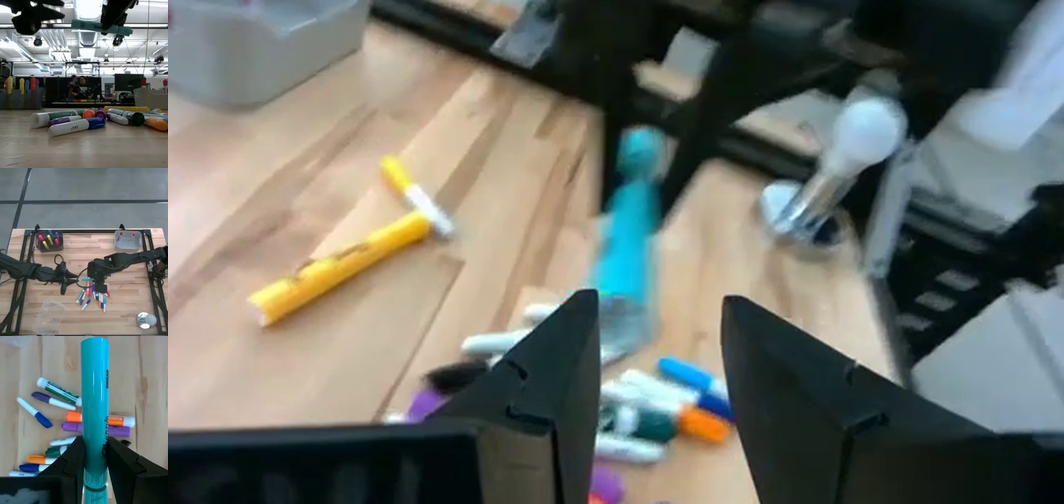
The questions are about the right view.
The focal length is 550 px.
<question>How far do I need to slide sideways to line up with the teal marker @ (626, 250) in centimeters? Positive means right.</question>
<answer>-0.8</answer>
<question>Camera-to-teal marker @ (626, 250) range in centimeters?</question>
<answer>15.0</answer>
